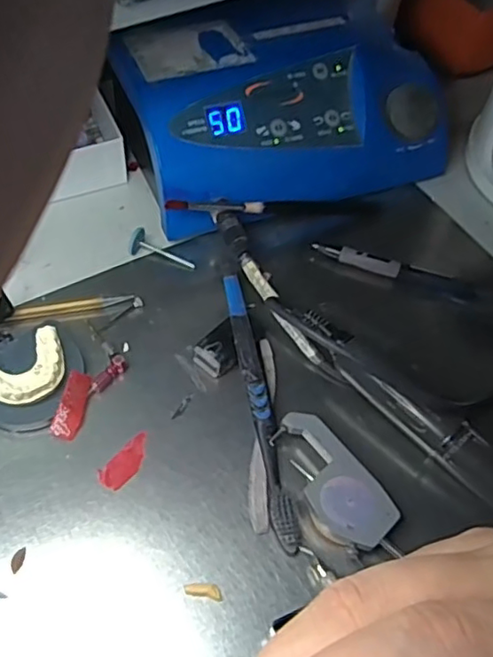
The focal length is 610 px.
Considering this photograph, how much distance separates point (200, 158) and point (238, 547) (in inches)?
9.74

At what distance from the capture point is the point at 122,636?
27.4 centimetres

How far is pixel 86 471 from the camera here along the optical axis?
1.048 ft

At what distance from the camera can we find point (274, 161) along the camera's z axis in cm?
43.1

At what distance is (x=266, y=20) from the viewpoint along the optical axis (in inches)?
18.52

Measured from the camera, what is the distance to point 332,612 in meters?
0.115

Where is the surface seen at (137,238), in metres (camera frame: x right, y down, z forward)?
(-0.077, -0.061, 0.421)

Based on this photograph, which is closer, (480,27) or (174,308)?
(174,308)

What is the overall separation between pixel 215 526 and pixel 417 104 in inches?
13.07

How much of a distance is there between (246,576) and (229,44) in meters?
0.355

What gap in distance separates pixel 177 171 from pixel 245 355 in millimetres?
135

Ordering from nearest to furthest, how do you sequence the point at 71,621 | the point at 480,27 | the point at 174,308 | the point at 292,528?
the point at 71,621
the point at 292,528
the point at 174,308
the point at 480,27

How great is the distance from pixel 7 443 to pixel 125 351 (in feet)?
0.296

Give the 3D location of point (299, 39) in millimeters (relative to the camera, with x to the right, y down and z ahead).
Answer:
(33, -200, 454)

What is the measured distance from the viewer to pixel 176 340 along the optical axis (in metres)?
0.379

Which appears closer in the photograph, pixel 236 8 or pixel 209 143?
pixel 209 143

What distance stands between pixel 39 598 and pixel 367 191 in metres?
0.356

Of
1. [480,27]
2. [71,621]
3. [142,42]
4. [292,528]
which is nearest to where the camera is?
[71,621]

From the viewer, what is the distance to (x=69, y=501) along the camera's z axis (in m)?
0.309

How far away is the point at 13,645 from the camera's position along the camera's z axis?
0.263 m

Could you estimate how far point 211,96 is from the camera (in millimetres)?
412

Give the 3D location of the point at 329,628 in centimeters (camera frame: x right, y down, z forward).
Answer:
(1.5, 5.7, 11.2)

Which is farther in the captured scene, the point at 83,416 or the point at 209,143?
the point at 209,143
